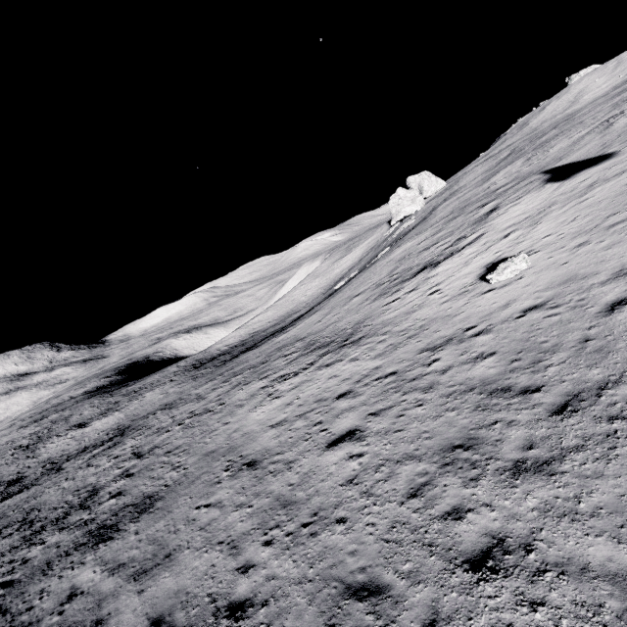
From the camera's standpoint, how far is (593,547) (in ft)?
16.8

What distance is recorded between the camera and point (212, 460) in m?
15.6

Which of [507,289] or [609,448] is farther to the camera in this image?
[507,289]

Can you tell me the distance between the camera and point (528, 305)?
12.2 m

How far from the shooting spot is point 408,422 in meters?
10.3

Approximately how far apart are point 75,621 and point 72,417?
204 ft

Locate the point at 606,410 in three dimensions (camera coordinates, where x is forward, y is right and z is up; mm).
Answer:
(6973, 6526, -2168)

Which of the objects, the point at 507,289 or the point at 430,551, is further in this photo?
the point at 507,289

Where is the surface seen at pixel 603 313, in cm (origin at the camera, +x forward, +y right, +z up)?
(954, 884, -1)

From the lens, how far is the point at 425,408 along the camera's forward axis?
34.2 ft

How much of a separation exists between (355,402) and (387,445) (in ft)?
11.4

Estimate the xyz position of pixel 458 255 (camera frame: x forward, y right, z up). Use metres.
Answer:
(21.47, 9.96, 3.99)

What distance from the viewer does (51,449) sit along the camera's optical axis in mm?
43656

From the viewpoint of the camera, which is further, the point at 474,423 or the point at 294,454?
the point at 294,454

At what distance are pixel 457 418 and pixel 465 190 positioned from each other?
40.8 m

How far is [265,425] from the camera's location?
1616 centimetres

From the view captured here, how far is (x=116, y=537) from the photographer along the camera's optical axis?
1349 centimetres

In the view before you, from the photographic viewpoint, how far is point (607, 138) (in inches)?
901

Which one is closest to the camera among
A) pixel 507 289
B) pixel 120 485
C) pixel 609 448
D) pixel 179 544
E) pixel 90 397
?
pixel 609 448

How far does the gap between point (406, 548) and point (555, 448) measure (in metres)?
3.93

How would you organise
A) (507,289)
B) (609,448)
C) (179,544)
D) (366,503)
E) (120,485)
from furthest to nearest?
1. (120,485)
2. (507,289)
3. (179,544)
4. (366,503)
5. (609,448)

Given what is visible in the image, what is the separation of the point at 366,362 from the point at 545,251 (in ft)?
32.8

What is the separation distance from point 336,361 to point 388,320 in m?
4.09
